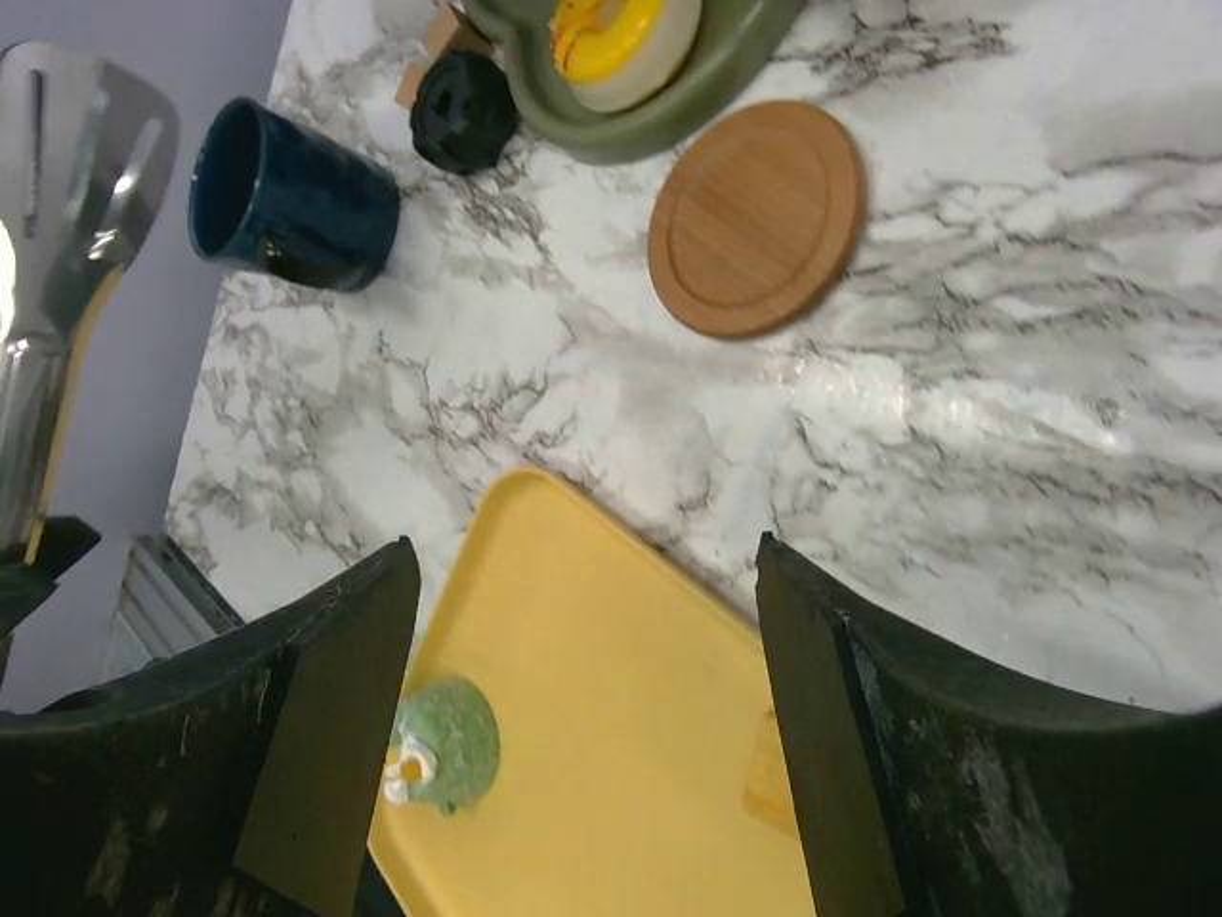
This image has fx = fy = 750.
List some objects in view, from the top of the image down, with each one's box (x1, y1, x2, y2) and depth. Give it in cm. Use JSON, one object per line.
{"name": "green dish", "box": [466, 0, 806, 164], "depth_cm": 28.2}
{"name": "yellow and white toy", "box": [552, 0, 703, 113], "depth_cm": 29.7}
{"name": "small wooden block", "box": [395, 6, 493, 109], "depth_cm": 38.6}
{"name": "black faceted object", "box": [411, 50, 519, 176], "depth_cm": 36.1}
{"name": "dark blue mug", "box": [189, 97, 399, 290], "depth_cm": 38.0}
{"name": "round wooden coaster", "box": [649, 101, 865, 338], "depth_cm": 27.5}
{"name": "yellow tray", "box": [370, 470, 813, 917], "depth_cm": 29.4}
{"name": "green plush toy", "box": [384, 676, 500, 814], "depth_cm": 32.7}

